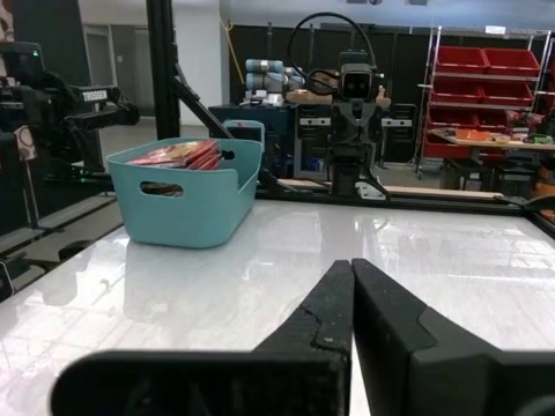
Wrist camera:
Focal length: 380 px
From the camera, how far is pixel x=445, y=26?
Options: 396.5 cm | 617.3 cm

396.5 cm

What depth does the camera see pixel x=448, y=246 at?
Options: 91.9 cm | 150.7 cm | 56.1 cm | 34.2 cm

56.1 cm

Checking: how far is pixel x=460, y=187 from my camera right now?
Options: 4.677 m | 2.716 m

2.716 m

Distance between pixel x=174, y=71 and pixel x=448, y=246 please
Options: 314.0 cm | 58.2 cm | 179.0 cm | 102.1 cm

58.2 cm

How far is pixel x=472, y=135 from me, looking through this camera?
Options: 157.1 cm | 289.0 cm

289.0 cm

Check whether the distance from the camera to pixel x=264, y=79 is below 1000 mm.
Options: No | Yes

No

